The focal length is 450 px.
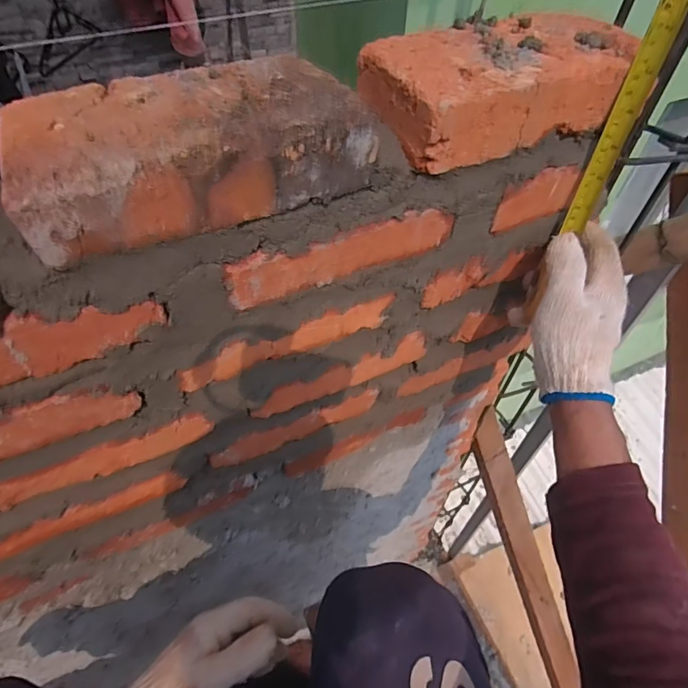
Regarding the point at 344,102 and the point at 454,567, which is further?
the point at 454,567

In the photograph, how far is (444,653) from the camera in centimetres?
31.8

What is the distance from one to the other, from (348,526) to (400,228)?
634 millimetres

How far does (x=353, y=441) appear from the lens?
553 mm

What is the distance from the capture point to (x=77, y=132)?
23.8 centimetres

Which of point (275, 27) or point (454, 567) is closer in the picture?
point (275, 27)

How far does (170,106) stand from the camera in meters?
0.255

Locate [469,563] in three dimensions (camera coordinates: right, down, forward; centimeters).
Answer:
(50.9, 88.9, 183.8)

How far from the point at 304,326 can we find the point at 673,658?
1.049ft

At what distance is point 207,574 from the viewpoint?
0.688 meters

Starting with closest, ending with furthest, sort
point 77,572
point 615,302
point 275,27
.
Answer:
point 615,302 → point 77,572 → point 275,27

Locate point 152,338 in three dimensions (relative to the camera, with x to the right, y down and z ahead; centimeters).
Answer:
(-12.9, -0.4, 30.4)

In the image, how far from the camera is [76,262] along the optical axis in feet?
0.797

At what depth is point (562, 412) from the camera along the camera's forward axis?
1.186ft

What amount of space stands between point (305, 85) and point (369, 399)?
0.322 m

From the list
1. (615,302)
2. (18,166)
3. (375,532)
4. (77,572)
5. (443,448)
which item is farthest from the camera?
(375,532)

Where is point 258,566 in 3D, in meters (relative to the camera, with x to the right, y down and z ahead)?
(-0.147, 0.379, 0.768)

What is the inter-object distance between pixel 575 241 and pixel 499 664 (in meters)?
1.782

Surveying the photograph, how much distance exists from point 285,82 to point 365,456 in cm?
44.9

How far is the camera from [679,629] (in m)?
0.282

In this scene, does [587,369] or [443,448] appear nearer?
[587,369]

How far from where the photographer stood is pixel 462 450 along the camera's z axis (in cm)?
78.2

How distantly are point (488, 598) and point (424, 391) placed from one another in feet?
7.690
